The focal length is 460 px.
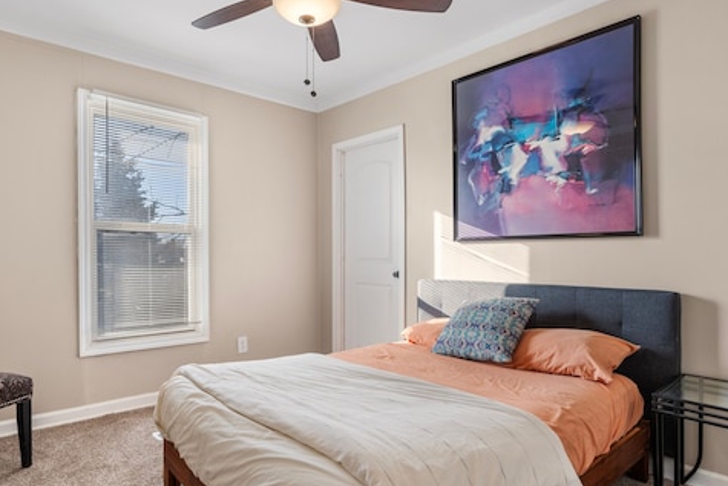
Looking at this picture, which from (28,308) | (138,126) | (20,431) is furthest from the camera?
(138,126)

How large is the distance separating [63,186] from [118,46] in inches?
41.7

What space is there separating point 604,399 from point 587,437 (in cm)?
30

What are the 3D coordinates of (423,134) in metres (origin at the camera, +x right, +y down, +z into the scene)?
(0.44, -0.82, 3.64)

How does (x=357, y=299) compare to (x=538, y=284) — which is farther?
(x=357, y=299)

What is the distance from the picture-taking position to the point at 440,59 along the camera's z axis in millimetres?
3523

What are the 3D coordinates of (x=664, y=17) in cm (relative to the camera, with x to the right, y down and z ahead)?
(151, -114, 259)

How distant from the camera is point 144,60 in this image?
332 cm

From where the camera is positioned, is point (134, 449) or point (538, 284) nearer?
point (134, 449)

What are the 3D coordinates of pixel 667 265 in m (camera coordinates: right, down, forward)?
(1.53, 0.12, 2.54)

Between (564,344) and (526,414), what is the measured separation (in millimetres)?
836

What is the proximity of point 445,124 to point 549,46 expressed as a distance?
2.63ft

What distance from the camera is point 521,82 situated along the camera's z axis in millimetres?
3083

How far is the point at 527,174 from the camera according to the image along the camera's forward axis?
3.04 m

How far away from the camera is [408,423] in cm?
149

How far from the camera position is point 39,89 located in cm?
284

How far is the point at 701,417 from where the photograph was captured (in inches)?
81.9

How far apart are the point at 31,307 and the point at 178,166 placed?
1.45 metres

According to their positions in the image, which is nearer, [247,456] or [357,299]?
[247,456]

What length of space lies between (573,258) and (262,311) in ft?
8.09

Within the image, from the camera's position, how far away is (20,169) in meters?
2.75

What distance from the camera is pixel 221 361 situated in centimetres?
366

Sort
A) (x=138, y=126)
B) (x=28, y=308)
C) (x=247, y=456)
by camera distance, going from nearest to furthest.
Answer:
(x=247, y=456) → (x=28, y=308) → (x=138, y=126)
